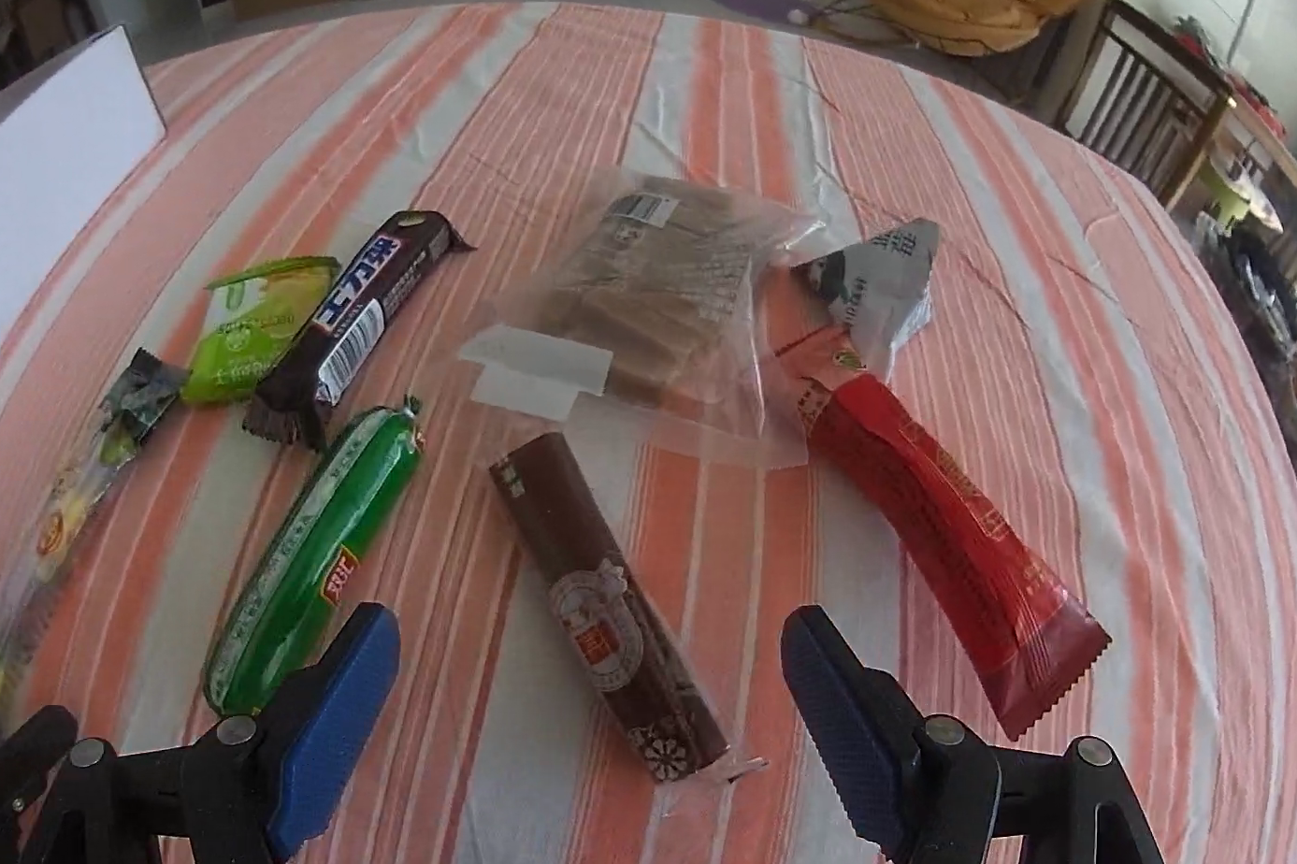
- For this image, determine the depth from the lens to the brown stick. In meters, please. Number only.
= 0.125
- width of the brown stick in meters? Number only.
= 0.020
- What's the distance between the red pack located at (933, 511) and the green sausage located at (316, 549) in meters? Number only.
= 0.151
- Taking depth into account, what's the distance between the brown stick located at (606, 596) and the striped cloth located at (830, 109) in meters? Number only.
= 0.307
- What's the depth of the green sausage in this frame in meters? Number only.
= 0.126
